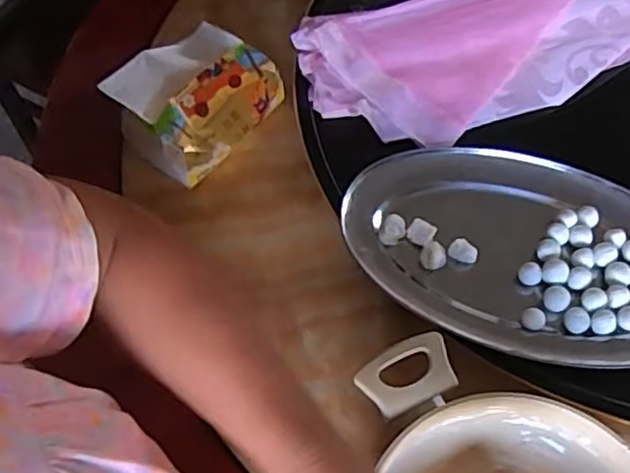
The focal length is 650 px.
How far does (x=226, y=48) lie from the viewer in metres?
0.68

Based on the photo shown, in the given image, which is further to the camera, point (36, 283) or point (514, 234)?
point (514, 234)

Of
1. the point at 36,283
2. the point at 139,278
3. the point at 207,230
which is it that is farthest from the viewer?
the point at 207,230

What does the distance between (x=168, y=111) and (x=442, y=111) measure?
0.862 feet

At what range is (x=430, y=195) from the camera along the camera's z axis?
61.5cm

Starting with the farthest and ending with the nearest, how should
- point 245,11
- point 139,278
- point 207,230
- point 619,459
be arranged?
point 245,11 → point 207,230 → point 619,459 → point 139,278

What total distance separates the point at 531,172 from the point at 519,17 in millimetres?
182

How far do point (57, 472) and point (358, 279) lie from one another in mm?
387

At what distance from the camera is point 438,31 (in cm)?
67.8

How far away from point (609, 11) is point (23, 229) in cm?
65.3

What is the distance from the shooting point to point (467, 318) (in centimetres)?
55.0

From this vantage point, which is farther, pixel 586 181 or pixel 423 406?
pixel 586 181

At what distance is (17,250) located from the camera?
284mm

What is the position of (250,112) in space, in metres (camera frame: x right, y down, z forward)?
(-0.066, -0.128, 0.699)

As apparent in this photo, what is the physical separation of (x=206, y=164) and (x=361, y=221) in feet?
0.60

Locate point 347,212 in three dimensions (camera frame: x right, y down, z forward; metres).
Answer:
(0.030, -0.020, 0.583)

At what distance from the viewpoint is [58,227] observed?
310 millimetres

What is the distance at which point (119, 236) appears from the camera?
1.133ft

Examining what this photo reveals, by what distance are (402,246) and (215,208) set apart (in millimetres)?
200

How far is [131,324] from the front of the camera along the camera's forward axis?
33.6 centimetres

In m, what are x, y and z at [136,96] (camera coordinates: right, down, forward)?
(-0.170, -0.133, 0.646)

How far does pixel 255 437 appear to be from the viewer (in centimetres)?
33.3

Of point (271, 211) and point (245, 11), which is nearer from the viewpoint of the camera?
point (271, 211)
